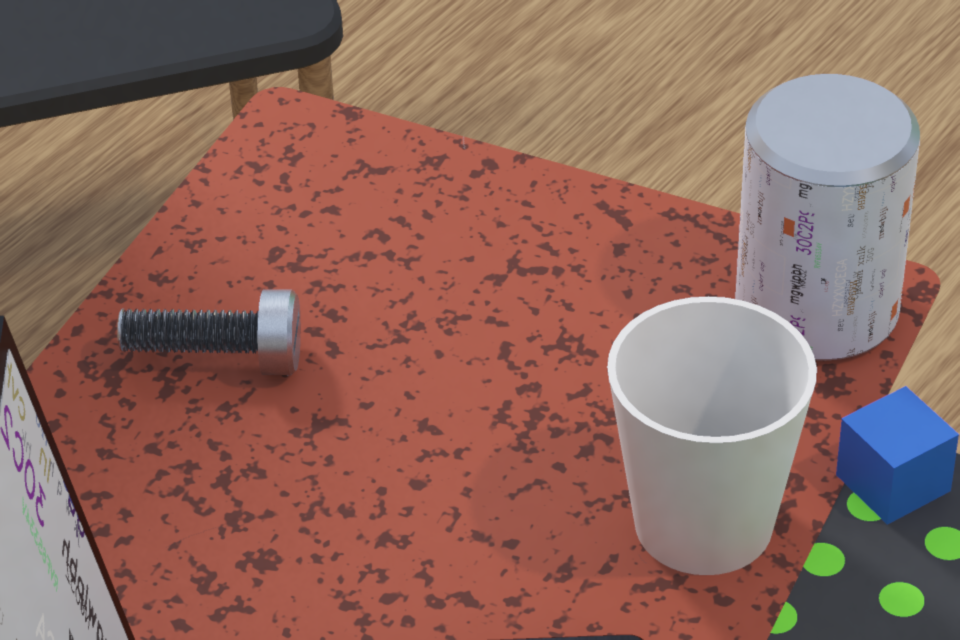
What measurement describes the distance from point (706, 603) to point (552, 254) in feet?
0.728

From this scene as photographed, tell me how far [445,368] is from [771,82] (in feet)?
5.564

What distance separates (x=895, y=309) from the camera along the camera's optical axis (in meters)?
1.185

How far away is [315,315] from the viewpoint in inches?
47.86

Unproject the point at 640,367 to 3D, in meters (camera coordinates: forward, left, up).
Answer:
(1.087, -0.065, -0.019)

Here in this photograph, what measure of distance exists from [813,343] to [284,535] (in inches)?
9.80

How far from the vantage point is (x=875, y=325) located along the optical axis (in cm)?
117.6

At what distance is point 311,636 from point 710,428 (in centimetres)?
18.9

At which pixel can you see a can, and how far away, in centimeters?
(828,209), 112.0 centimeters

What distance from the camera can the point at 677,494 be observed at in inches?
41.62

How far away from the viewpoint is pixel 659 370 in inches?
43.15

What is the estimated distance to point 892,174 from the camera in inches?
43.97

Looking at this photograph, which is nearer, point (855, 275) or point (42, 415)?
point (42, 415)

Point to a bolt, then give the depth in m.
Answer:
(222, 331), 1.173 m

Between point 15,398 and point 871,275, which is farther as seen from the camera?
point 871,275

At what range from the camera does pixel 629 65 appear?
2.857 m

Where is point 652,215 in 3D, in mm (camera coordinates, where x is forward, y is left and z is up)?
(1261, -82, 49)

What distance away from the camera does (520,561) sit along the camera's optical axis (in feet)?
3.624
